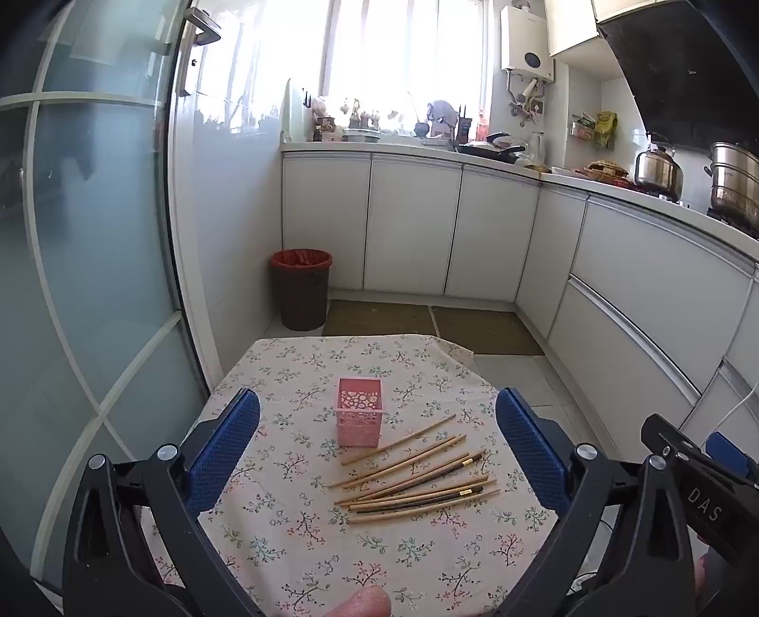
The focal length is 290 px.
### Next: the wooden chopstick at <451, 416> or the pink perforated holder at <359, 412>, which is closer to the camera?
The pink perforated holder is nearer the lens.

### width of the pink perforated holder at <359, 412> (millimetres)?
Approximately 68 mm.

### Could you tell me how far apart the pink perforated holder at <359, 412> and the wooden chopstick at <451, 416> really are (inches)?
Close to 8.3 in.

